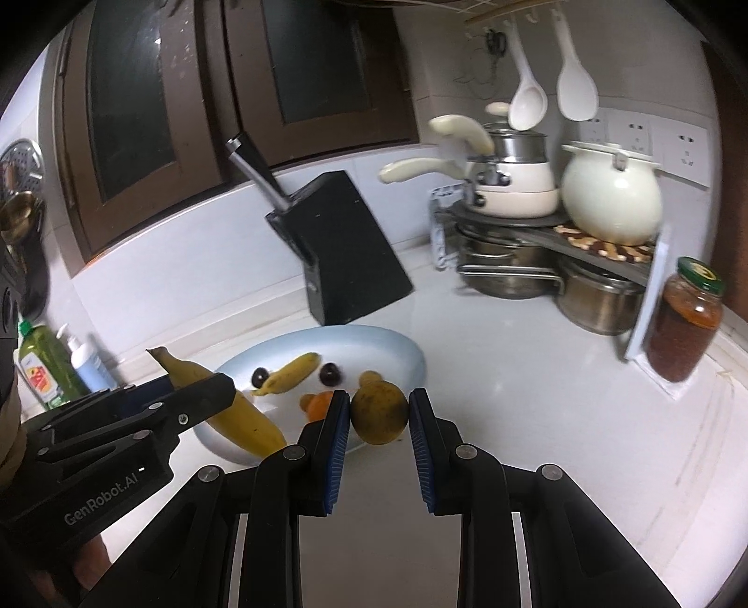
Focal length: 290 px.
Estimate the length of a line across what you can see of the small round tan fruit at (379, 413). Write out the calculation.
Physical size ≈ 2.8 cm
Edge pixels: (379, 380), (379, 445)
Size in pixels = 445 − 380 = 65 px
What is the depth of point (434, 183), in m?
0.53
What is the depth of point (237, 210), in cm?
40.8
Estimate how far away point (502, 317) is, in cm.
41.0
